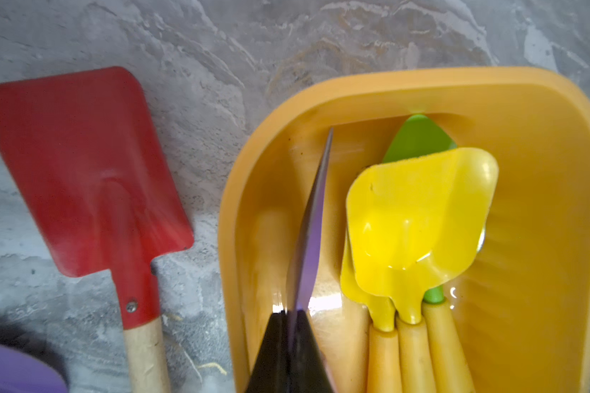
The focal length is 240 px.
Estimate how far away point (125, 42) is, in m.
0.118
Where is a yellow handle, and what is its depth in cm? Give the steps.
Location: (451, 368)
Endpoints: (430, 351), (461, 345)
Span in pixels = √((461 − 430)² + (351 − 345)²) = 32 px
True span ≈ 1.9 cm
Distance from the camera = focal length × true span ÷ span in pixels = 240 × 1.9 ÷ 32 = 14.2 cm
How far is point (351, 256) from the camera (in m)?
0.135
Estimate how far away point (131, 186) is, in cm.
12.0
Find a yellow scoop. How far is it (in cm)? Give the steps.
Location: (418, 203)
Endpoints: (390, 298), (432, 154)
Span in pixels = √((432 − 390)² + (298 − 154)²) = 150 px
True span ≈ 8.1 cm
Distance from the camera = focal length × true span ÷ span in pixels = 240 × 8.1 ÷ 150 = 13.0 cm
